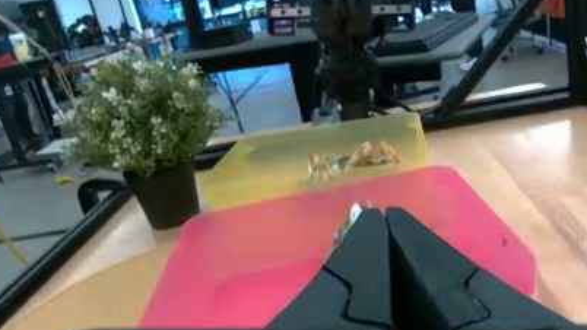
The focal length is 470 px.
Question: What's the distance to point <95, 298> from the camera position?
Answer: approximately 0.510 m

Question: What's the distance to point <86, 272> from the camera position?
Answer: approximately 0.573 m

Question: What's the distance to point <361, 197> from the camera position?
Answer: approximately 0.458 m

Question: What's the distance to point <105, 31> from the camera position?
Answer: approximately 4.923 m

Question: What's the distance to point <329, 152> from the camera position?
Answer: approximately 0.693 m

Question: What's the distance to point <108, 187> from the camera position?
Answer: approximately 0.783 m

